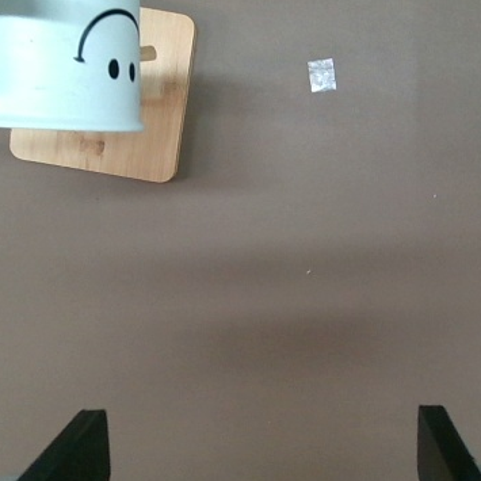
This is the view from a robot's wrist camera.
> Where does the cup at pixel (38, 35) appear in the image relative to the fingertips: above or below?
Above
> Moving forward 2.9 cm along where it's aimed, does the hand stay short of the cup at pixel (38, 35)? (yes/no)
Yes
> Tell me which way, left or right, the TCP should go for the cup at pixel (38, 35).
Left
